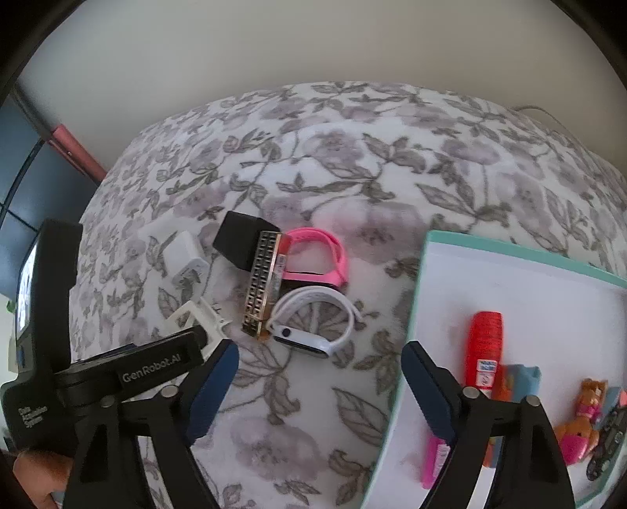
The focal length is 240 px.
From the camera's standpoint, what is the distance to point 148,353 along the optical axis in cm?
9.4

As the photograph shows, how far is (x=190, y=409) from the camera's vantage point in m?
0.061

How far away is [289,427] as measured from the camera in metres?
0.152

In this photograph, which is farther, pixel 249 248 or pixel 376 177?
pixel 376 177

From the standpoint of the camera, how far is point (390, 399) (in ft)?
0.475

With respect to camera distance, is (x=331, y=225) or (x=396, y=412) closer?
(x=396, y=412)

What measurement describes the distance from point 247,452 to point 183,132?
53.3 centimetres

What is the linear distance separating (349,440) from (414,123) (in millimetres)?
323

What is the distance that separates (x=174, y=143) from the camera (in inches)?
14.21

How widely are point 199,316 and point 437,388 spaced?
17.9 cm

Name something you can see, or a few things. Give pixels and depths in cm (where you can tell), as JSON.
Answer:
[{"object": "teal-rimmed tray", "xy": [421, 297]}, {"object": "red tube", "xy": [484, 344], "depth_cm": 12.2}, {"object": "pink pen", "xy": [430, 458], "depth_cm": 11.2}]

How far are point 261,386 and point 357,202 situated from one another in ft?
0.543

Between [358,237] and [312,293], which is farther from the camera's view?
[358,237]

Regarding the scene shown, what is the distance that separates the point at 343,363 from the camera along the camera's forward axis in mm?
162

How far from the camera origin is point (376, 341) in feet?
0.532

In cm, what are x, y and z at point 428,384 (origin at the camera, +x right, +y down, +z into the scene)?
(4.1, 4.1, 7.7)

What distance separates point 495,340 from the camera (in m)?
0.121

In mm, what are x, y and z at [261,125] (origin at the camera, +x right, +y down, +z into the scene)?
(-82, -220, 295)
